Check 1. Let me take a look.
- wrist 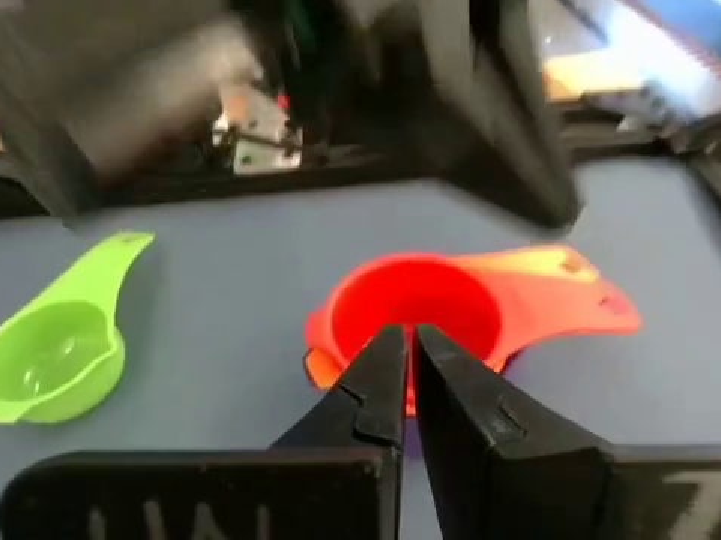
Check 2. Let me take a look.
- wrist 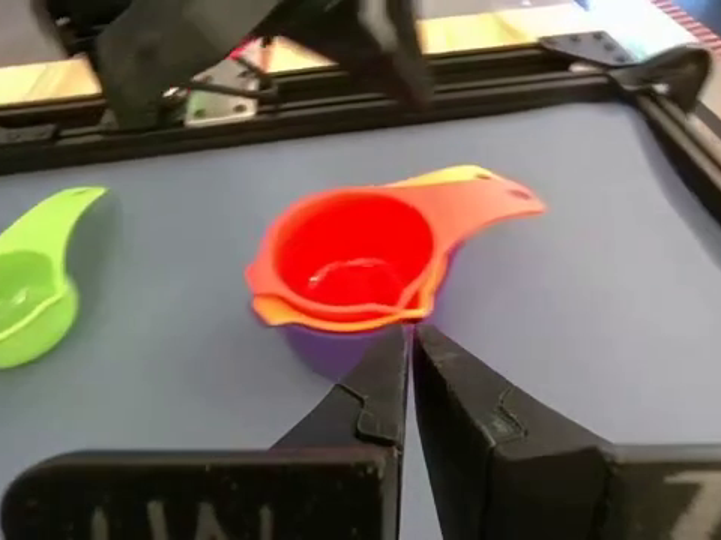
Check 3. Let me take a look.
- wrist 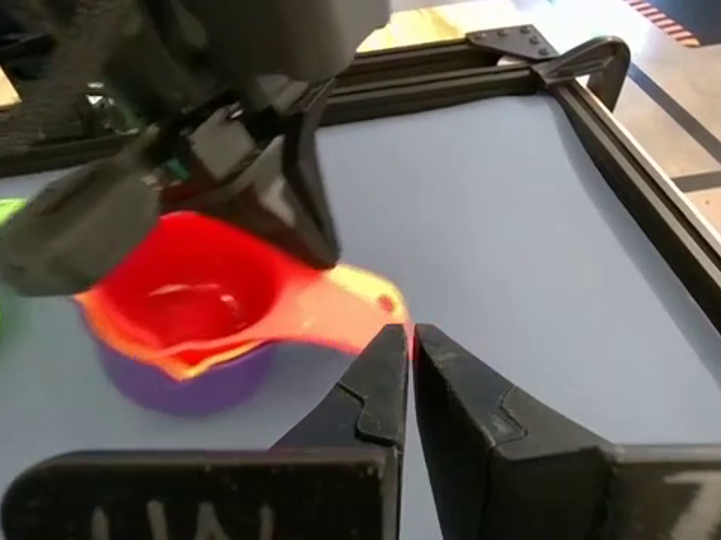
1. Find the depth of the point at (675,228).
10.4 inches
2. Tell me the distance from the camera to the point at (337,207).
12.6 inches
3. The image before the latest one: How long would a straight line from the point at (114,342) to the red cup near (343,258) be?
5.2 inches
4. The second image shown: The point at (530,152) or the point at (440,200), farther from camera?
The point at (530,152)
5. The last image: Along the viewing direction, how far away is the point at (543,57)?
15.1 inches
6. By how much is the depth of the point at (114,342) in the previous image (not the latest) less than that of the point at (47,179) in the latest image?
3.8 inches
